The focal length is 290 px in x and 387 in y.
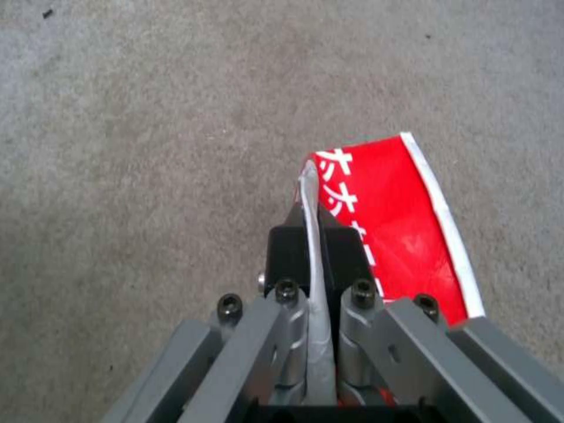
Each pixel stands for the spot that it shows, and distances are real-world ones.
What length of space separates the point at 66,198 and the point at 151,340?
0.11 meters

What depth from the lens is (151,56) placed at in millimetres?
285

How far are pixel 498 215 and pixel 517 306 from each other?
0.185 feet

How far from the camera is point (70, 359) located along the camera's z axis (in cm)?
15.8

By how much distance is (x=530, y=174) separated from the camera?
23.6 centimetres

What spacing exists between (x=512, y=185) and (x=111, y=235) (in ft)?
1.01

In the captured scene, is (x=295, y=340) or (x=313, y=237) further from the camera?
(x=313, y=237)

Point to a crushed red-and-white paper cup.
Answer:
(399, 217)

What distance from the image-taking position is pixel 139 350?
16.2 cm

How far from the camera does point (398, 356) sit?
7.5 centimetres

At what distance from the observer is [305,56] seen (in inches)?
11.65

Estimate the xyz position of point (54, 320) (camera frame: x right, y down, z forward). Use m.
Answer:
(-0.135, 0.048, 0.168)

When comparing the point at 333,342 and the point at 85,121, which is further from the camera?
the point at 85,121

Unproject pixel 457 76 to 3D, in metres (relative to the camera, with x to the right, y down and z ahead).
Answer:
(0.182, -0.105, 0.293)

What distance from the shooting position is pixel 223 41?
0.30 metres

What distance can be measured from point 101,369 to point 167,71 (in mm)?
205

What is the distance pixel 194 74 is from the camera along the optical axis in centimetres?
27.4
